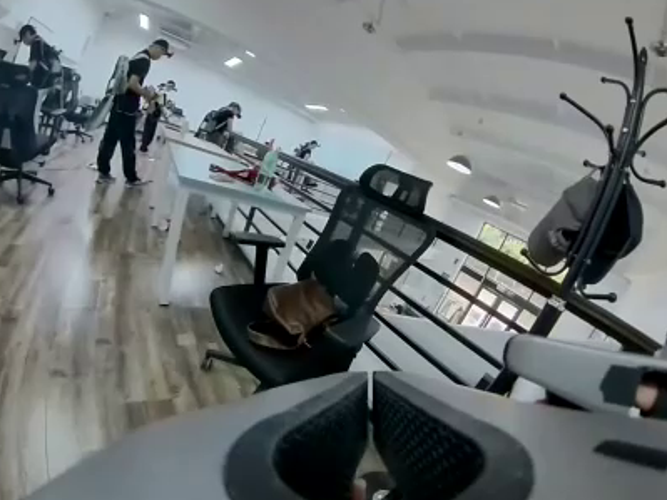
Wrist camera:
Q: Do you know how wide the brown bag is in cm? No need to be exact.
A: 21
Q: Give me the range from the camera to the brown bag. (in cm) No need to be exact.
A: 93
